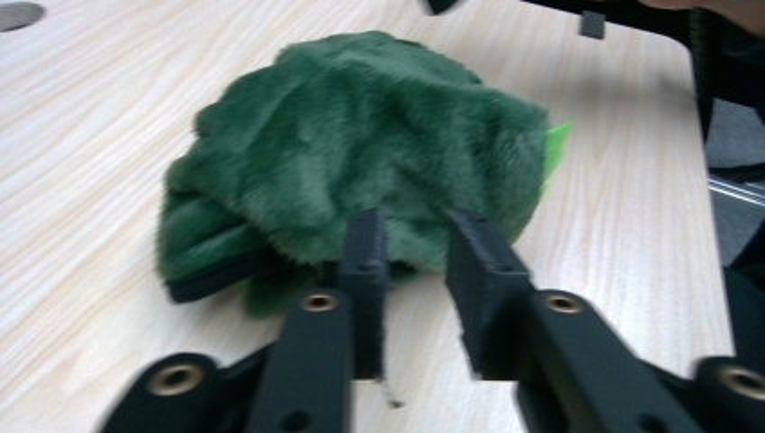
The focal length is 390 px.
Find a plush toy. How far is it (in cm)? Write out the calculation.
Position in the image: (361, 127)
Edges: (166, 190), (546, 126)
Apparent size = sqrt((546 - 166)^2 + (190 - 126)^2) = 385 px
True size ≈ 14.7 cm
Distance from the camera = focal length * true size / apparent size = 390 * 14.7 / 385 = 14.9 cm
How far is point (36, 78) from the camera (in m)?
0.26
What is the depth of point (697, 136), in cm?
26.7
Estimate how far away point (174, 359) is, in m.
0.06
